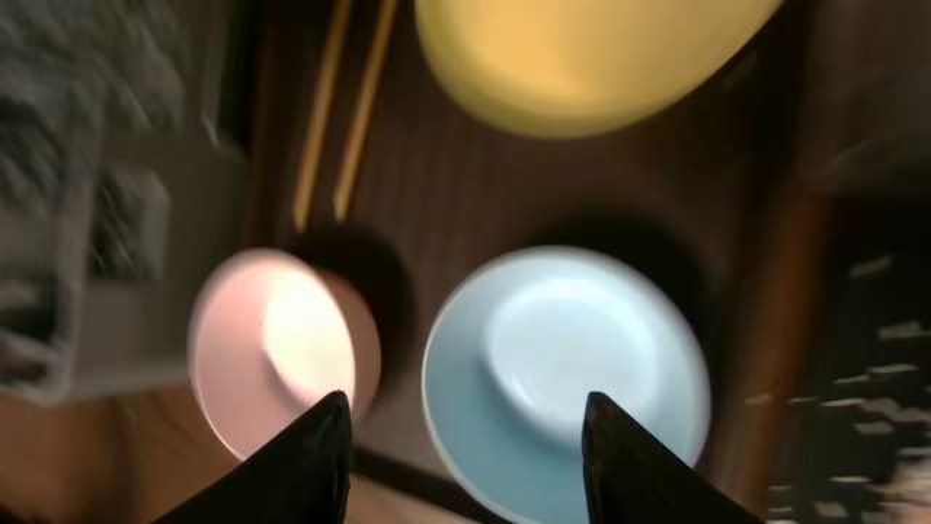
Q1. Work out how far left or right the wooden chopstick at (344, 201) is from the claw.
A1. About 77 millimetres to the left, I think.

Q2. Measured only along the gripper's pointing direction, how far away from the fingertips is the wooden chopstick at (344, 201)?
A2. The wooden chopstick at (344, 201) is 220 millimetres ahead.

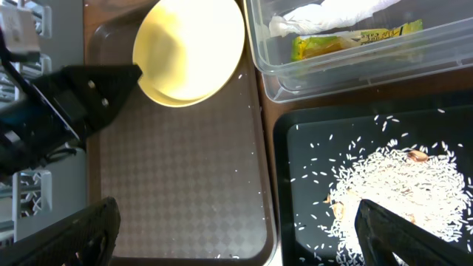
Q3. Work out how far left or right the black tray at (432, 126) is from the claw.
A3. About 204 millimetres to the right, I think.

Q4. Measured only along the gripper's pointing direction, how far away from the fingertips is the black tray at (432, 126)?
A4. The black tray at (432, 126) is 155 millimetres ahead.

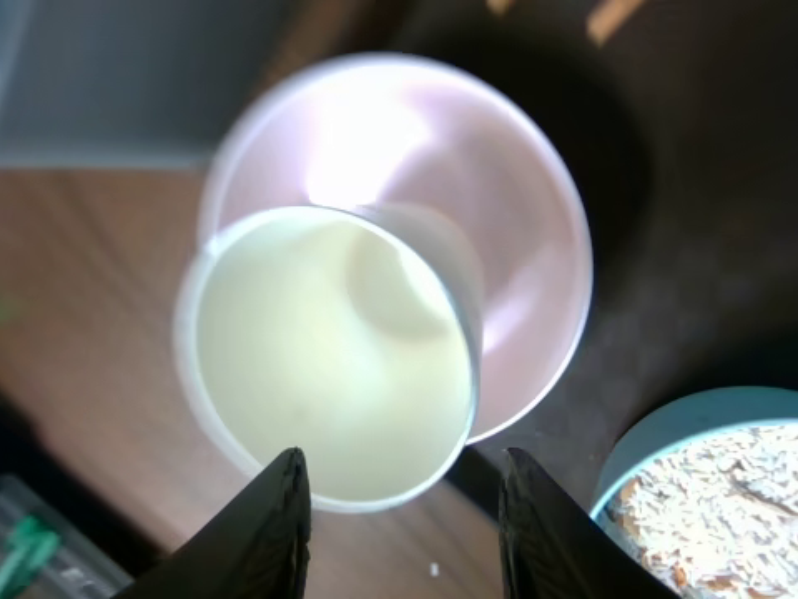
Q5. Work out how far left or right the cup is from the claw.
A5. About 13 millimetres to the left, I think.

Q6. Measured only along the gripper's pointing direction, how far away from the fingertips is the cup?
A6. The cup is 115 millimetres ahead.

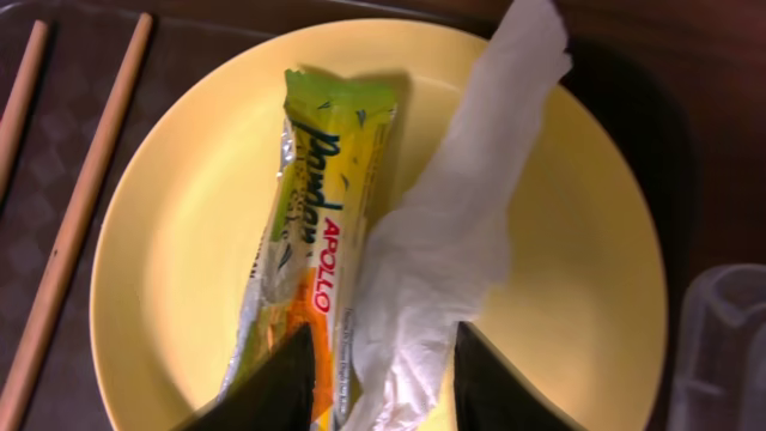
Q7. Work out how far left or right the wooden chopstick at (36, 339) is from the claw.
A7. About 128 millimetres to the left, I think.

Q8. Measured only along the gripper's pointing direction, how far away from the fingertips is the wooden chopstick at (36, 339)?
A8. The wooden chopstick at (36, 339) is 38 millimetres ahead.

